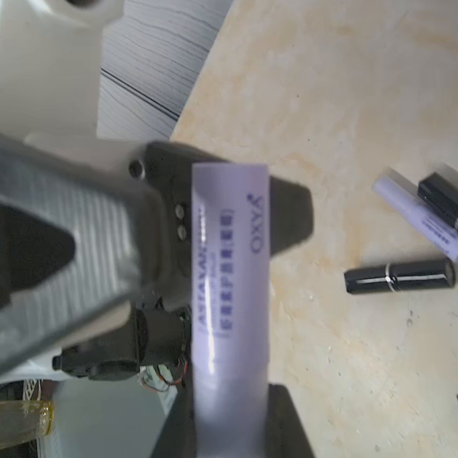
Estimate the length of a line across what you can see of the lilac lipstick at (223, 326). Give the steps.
Physical size ≈ 1.6 cm
Edges: (192, 326), (268, 326)
Apparent size = 268 − 192 = 76 px
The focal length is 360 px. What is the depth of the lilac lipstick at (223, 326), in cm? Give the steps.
Depth = focal length × physical size / apparent size = 360 × 1.6 / 76 = 7.6 cm
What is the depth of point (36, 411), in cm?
68.5
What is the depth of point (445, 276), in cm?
24.1
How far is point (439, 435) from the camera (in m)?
0.24
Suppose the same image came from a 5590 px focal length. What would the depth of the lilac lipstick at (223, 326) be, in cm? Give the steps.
Depth = focal length × physical size / apparent size = 5590 × 1.6 / 76 = 117.7 cm
